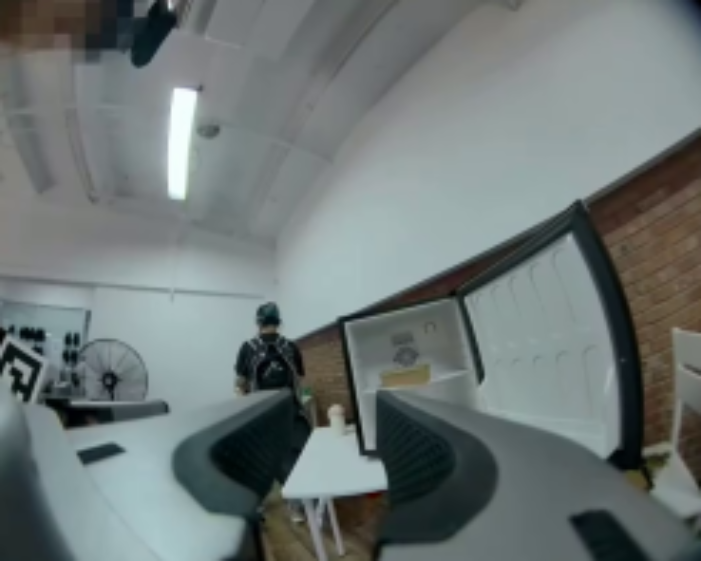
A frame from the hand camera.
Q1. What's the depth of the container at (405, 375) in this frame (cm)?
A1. approximately 58 centimetres

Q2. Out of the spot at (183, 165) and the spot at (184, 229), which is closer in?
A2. the spot at (183, 165)

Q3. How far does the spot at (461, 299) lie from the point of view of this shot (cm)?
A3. approximately 56 centimetres

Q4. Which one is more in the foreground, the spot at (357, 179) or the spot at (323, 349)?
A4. the spot at (357, 179)

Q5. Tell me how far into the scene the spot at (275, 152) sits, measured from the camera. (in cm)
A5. approximately 187 centimetres

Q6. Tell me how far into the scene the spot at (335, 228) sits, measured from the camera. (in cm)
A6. approximately 184 centimetres

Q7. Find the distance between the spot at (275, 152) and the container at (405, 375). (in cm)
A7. approximately 229 centimetres

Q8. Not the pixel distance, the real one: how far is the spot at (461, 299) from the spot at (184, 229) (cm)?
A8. approximately 329 centimetres

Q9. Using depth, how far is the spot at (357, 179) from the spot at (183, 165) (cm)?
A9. approximately 162 centimetres

